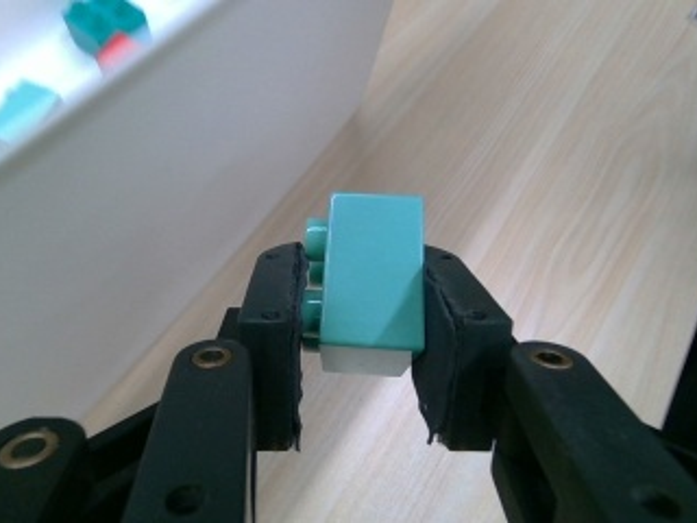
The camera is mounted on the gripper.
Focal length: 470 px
(1) What is the depth value of point (417, 92) (centimetres)? No need to be exact.
Solution: Roughly 29 cm.
(2) What's the z-distance of point (693, 75) from the camera (centimetres)? No need to be exact.
Solution: Roughly 34 cm.
(3) Is point (591, 90) nearer the camera than point (177, 155), or is it the reverse?
Solution: Point (177, 155) is closest.
